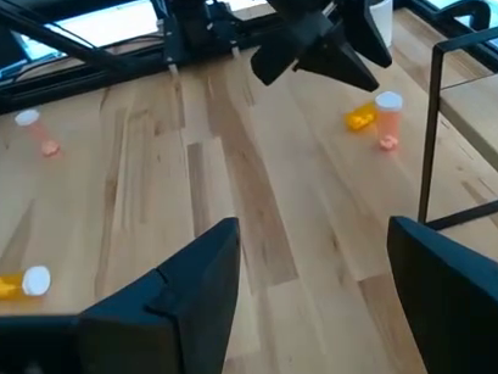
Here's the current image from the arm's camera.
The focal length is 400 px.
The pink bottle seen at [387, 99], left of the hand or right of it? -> Should be right.
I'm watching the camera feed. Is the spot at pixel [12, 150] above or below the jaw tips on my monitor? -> In the image, the spot at pixel [12, 150] is above the jaw tips.
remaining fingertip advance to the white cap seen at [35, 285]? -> Around 8.1 inches to go.
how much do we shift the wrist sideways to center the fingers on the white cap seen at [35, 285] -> Around 9.5 inches to the left.
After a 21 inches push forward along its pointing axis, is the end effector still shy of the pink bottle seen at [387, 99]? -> No
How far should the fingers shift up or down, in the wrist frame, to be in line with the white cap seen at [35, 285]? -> A correction of 7.0 inches down.
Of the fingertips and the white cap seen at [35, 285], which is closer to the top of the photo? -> The fingertips are nearer the top of the photo than the white cap seen at [35, 285].
